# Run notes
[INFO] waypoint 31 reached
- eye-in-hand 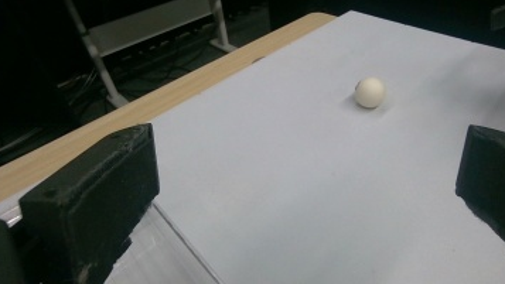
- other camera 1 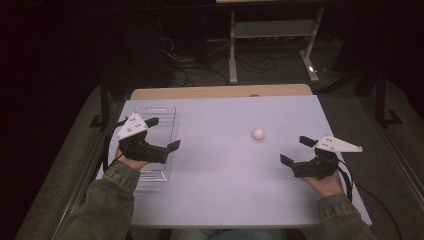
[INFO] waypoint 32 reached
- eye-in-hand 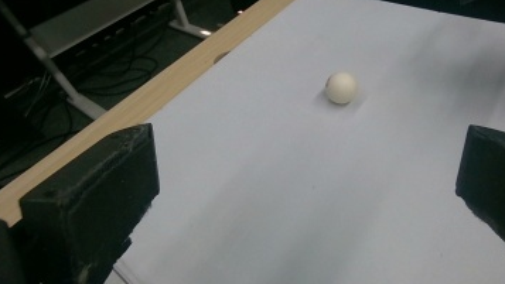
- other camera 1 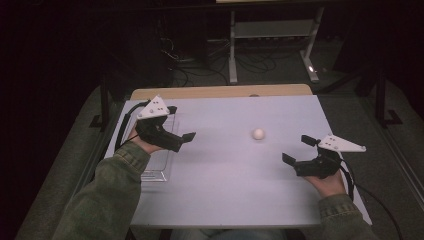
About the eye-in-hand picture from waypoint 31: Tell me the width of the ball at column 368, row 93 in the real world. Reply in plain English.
Edge to edge, the ball at column 368, row 93 spans 39 mm.

